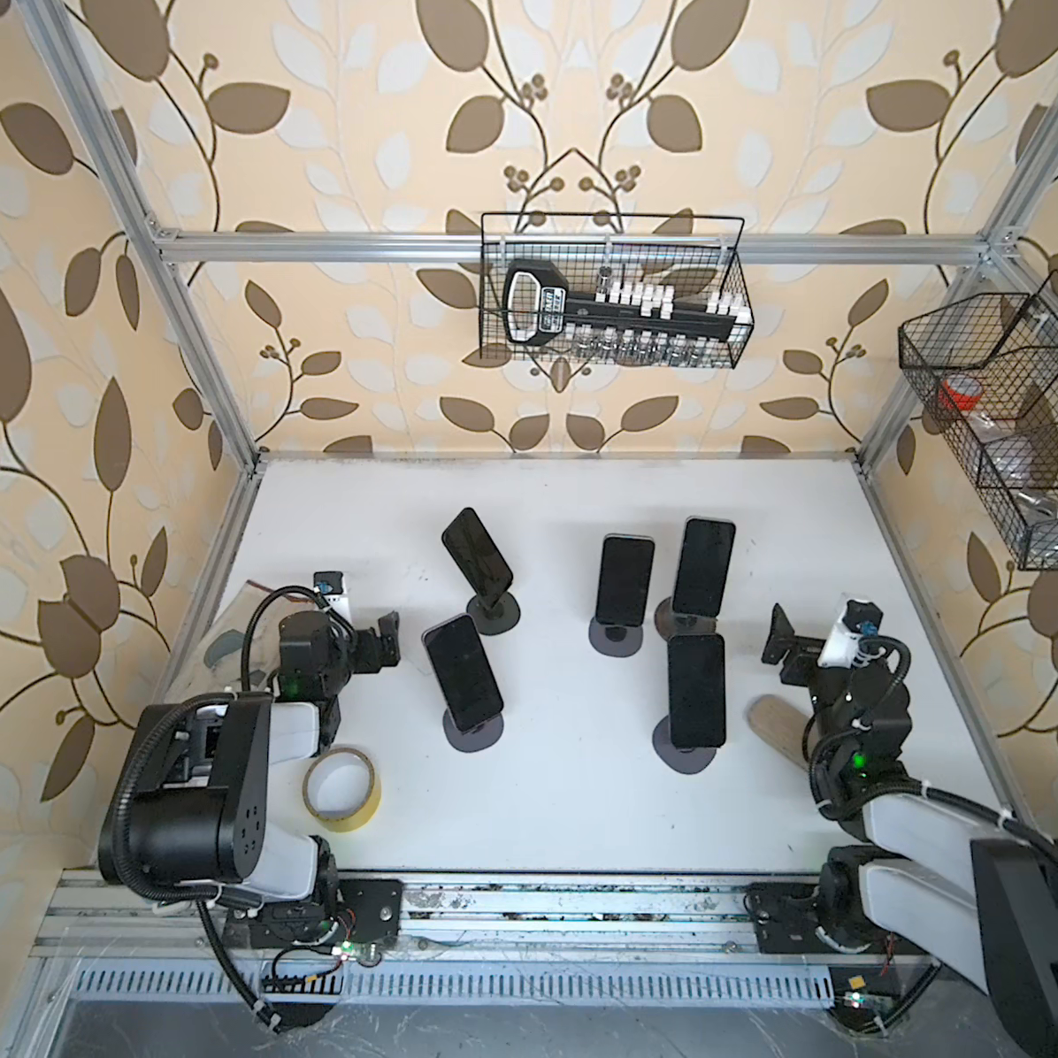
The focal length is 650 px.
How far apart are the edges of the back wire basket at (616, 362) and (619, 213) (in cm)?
21.7
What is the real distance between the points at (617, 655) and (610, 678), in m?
0.037
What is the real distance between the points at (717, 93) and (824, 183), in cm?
19.8
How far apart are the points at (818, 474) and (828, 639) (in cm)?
53.7
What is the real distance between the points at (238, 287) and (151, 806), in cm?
80.8
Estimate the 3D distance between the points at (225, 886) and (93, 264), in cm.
77.2
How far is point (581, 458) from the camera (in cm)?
124.8
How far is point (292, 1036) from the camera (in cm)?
68.6
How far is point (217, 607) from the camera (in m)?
1.040
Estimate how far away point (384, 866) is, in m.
0.792
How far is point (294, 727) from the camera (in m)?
0.634
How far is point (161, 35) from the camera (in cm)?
75.9
